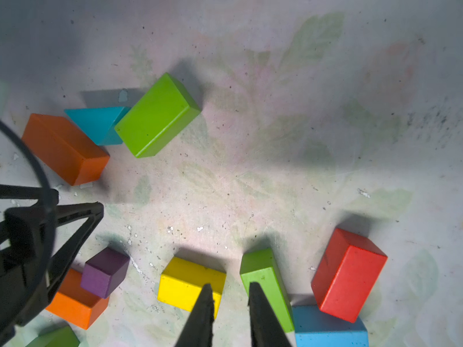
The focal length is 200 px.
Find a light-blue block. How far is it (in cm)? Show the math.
Location: (321, 329)
Opposite edges: (294, 326), (364, 326)
Apparent span = 364 − 294 = 70 px
True span ≈ 5.7 cm
Distance from the camera = focal length × true span / apparent span = 200 × 5.7 / 70 = 16.3 cm
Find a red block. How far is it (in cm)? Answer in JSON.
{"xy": [354, 260], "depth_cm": 14.9}
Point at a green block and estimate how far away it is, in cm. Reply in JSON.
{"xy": [167, 109], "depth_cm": 14.7}
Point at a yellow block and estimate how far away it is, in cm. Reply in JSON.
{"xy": [184, 277], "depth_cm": 18.1}
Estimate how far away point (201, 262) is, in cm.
20.2
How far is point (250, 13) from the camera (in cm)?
15.4
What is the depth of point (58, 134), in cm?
16.5
